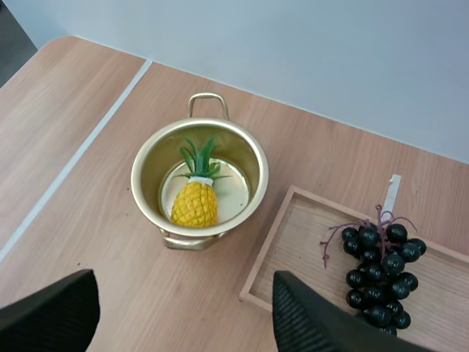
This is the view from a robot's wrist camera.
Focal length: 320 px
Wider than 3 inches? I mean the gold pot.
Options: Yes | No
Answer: Yes
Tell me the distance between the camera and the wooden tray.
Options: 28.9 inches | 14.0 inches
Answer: 14.0 inches
